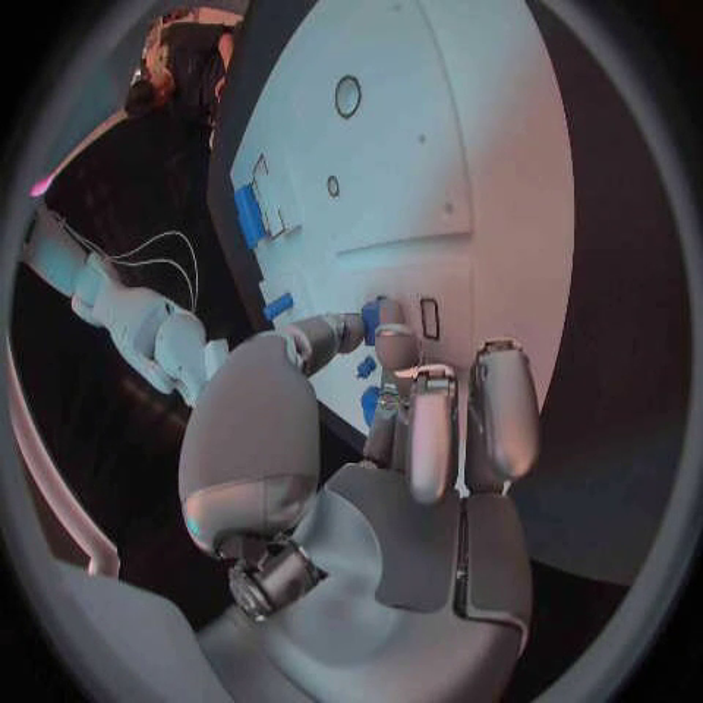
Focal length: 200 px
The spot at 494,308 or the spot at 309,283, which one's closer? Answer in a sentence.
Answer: The spot at 494,308 is closer.
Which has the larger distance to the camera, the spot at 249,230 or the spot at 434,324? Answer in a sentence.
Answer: The spot at 249,230 lies farther out.
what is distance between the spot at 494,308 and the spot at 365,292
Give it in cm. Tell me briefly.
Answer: About 9.5 centimetres, straight-line.
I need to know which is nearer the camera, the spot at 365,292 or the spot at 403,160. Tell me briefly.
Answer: The spot at 403,160, I think.
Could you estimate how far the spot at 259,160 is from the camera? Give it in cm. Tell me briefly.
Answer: 14.6 centimetres.
